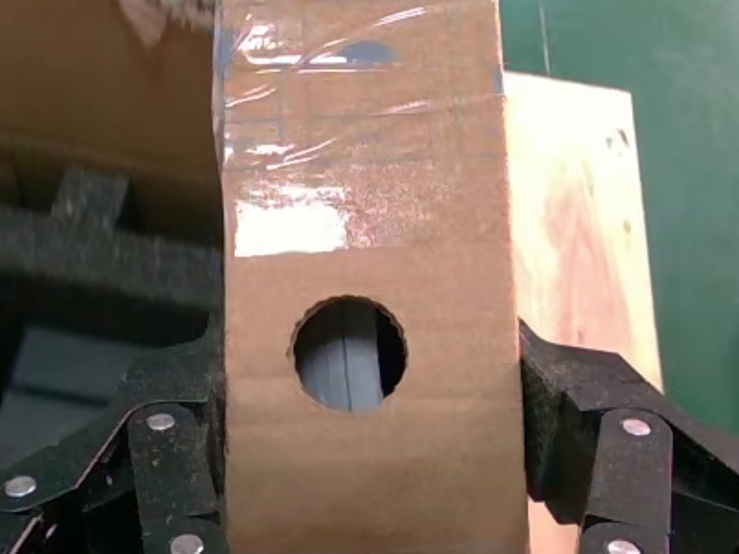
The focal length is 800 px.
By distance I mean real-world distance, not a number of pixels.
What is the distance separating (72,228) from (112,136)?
61mm

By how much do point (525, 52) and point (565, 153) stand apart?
32.4cm

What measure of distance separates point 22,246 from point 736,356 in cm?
130.6

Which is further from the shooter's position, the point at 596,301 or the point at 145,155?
the point at 596,301

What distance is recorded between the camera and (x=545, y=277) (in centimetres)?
127.1

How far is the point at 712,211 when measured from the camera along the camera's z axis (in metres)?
1.559

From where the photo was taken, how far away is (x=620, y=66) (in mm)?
1633

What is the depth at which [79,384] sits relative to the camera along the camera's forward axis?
1.715 ft

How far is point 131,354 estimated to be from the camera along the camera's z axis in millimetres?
535

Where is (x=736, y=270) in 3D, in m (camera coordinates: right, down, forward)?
(0.671, -0.010, 1.518)

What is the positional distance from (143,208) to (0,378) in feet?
0.646

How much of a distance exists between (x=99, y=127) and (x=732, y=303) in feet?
4.291

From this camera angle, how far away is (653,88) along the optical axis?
64.42 inches

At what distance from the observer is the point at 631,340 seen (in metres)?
1.276

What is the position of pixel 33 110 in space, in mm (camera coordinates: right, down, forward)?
(-199, -98, 463)

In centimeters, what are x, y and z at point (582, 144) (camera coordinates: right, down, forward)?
(35.7, -22.4, 139.0)

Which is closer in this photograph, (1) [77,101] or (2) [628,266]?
(1) [77,101]

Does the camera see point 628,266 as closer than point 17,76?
No

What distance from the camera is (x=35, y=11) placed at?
0.399 meters

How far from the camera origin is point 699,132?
1625mm

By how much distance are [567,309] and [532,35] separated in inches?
24.89
